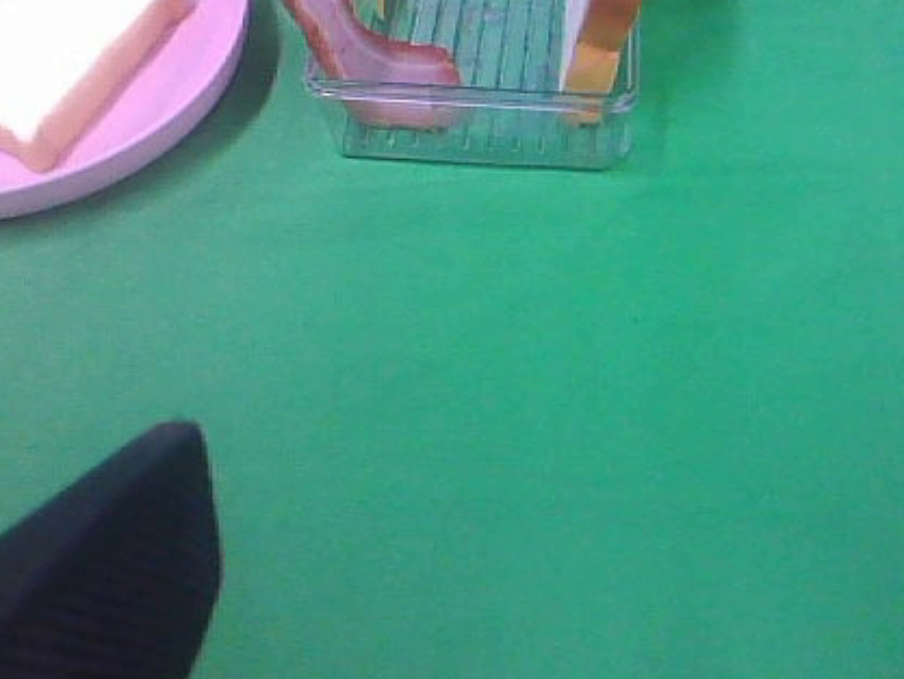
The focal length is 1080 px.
Compared with the fingertips, the bread at <11, 37> sits off to the side by 22.8 cm to the left.
The along-axis distance from the fingertips to the bread at <11, 37> works out to 35.7 cm.
The distance from the fingertips to the reddish bacon strip at <352, 53> is 35.4 cm.
